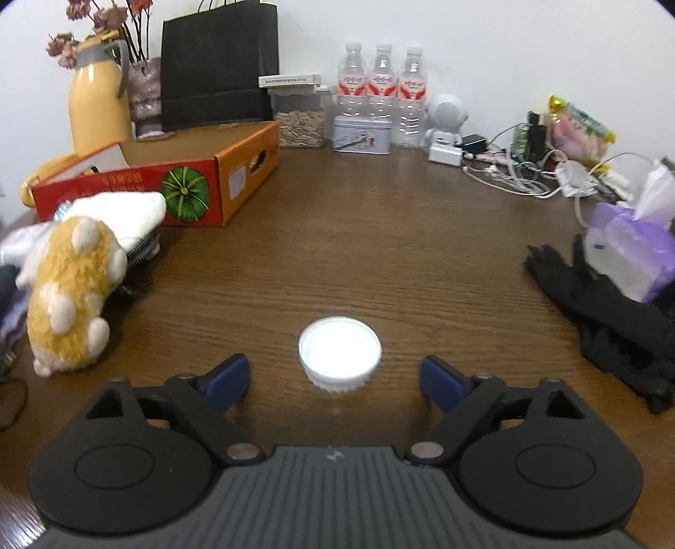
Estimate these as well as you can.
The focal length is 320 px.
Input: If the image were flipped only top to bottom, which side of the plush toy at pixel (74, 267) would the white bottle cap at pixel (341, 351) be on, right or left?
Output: Right
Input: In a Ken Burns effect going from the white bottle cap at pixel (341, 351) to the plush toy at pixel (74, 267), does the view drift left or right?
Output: Left
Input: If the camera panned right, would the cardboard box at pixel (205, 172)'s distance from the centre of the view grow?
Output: Yes
